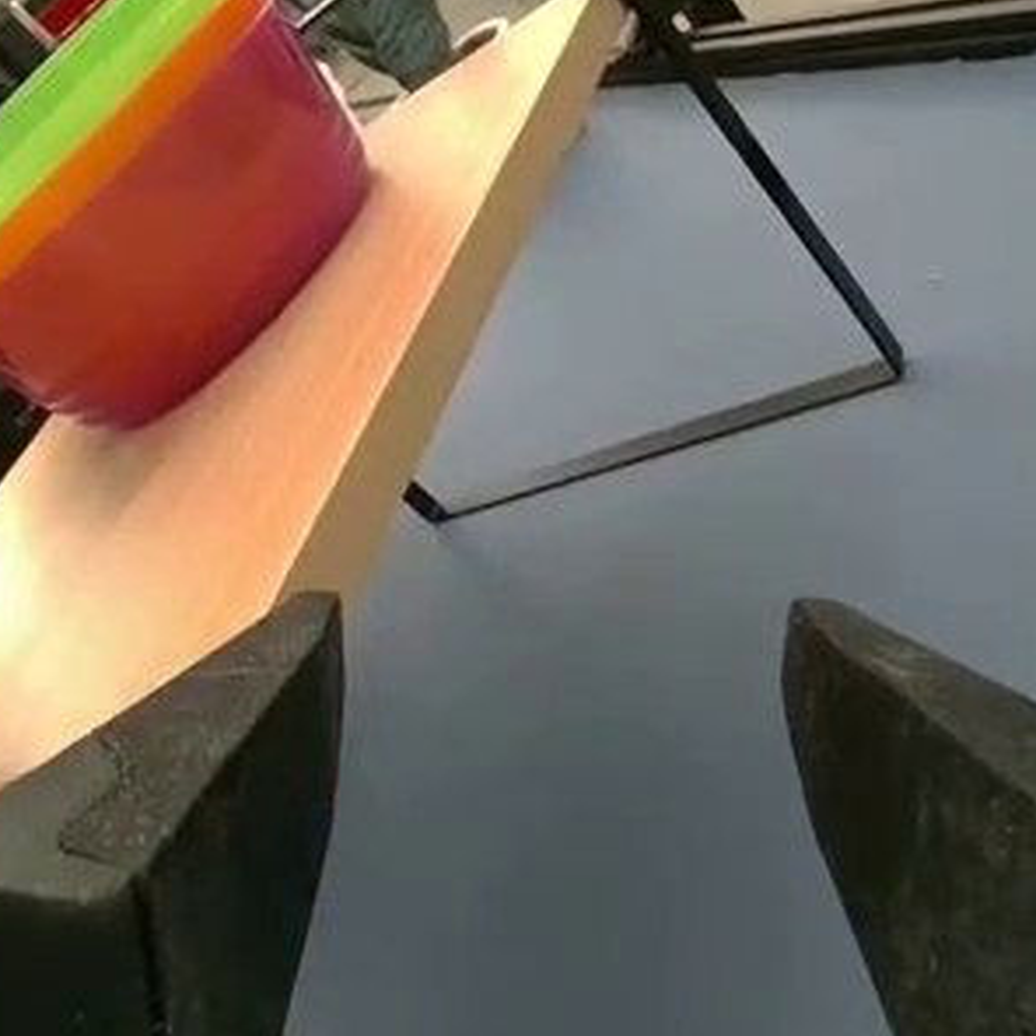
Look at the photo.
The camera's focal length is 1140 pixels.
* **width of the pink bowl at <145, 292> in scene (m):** 0.043
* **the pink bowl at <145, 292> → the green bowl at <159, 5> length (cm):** 5.8
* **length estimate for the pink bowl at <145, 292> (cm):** 9.6
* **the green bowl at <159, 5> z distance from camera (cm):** 23.0
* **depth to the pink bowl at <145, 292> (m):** 0.234
